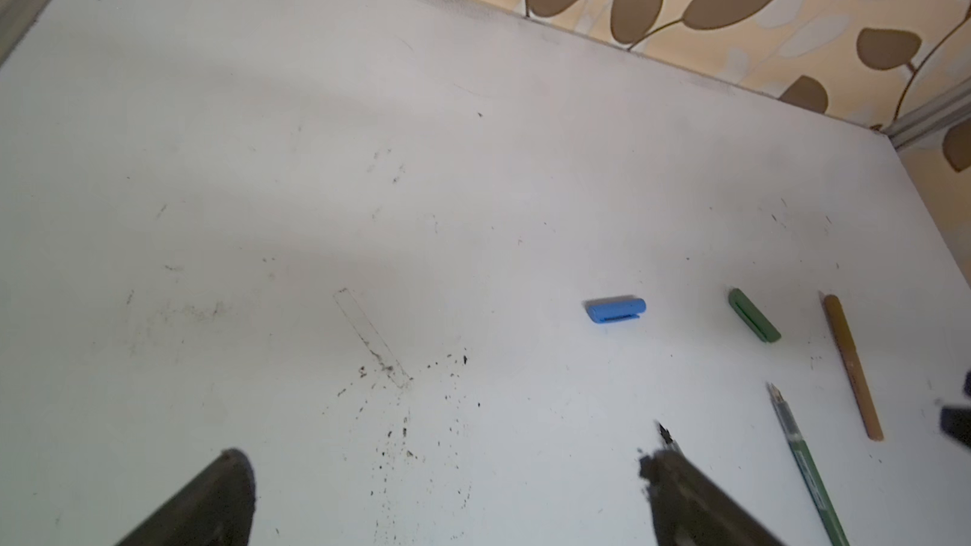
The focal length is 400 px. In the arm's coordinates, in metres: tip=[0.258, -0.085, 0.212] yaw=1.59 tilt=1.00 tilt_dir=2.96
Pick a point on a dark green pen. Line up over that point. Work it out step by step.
Dark green pen: at (788, 424)
Going straight down, the gripper lands at: (357, 481)
Offset right in the image ≈ 0.382 m
Offset up in the image ≈ 0.039 m
Image right, in the arm's axes = (cos(yaw), sin(yaw)) = (cos(1.59), sin(1.59)) = (-0.019, 1.000)
Image up, in the arm's axes = (-sin(yaw), cos(yaw)) = (-1.000, -0.019)
Move = offset right × image right + offset up × image up = 0.382 × (-0.019, 1.000) + 0.039 × (-1.000, -0.019) = (-0.046, 0.381) m
Target = tip + move = (0.258, -0.085) + (-0.046, 0.381) = (0.212, 0.296) m
Distance to move = √((-0.046)² + 0.381²) = 0.384 m
Lined up before the move (within 0.02 m)? 0.384 ≥ 0.02, so no
